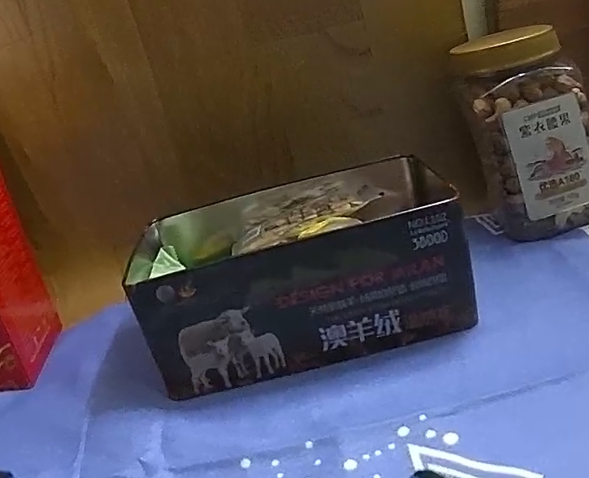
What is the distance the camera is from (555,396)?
281mm

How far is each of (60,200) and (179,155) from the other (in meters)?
0.112

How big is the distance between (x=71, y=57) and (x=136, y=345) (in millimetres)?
240

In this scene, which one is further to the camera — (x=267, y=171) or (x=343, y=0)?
(x=267, y=171)

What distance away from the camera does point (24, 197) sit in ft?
1.623

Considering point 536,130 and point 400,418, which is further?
point 536,130

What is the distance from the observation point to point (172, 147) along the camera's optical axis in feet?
1.635

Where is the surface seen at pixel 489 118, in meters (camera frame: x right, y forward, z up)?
(0.145, 0.429, 0.093)

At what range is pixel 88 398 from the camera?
1.225ft

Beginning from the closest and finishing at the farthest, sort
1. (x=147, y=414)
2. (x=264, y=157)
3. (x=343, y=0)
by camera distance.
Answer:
(x=147, y=414) → (x=343, y=0) → (x=264, y=157)

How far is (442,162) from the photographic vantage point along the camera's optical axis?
1.743 ft

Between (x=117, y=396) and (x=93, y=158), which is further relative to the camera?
(x=93, y=158)

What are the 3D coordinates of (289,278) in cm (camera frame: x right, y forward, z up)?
(-0.3, 33.8, -2.2)

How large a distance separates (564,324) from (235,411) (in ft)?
0.665

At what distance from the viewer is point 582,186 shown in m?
0.431

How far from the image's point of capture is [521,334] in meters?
0.340

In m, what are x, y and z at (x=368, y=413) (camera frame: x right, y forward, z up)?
(0.040, 0.308, -0.091)

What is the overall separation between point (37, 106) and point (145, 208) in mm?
130

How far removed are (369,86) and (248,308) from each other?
0.248m

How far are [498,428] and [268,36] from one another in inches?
13.44

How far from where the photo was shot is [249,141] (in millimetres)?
506

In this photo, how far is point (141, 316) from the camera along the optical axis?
0.341 meters

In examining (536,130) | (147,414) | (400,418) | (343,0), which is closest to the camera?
(400,418)
